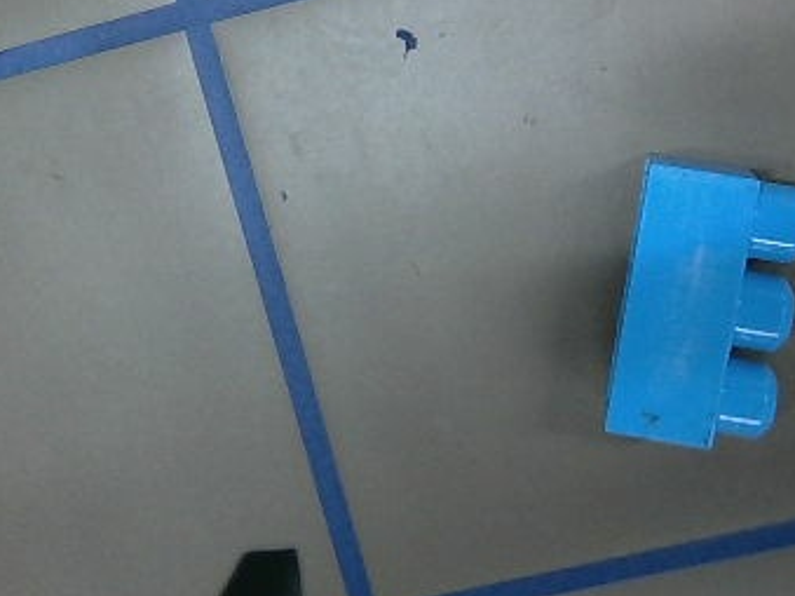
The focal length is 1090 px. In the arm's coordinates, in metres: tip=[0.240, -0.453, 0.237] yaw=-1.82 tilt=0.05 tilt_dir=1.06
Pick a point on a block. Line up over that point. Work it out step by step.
Block: pixel (700, 303)
Spot straight below the gripper: (625, 279)
Offset right in the picture ~ 0.025 m
Offset up in the picture ~ -0.009 m
Picture right, in the arm's axes = (cos(yaw), sin(yaw)) = (cos(-1.82), sin(-1.82)) = (-0.247, -0.969)
Picture up, in the arm's axes = (-sin(yaw), cos(yaw)) = (0.969, -0.247)
Move = offset right * picture right + offset up * picture up = 0.025 * (-0.247, -0.969) + (-0.009) * (0.969, -0.247) = (-0.015, -0.022) m
Target = tip + move = (0.240, -0.453) + (-0.015, -0.022) = (0.225, -0.475) m
Distance to move = sqrt((-0.015)**2 + (-0.022)**2) = 0.027 m
Lined up before the move (within 0.02 m)? 0.027 >= 0.02, so no
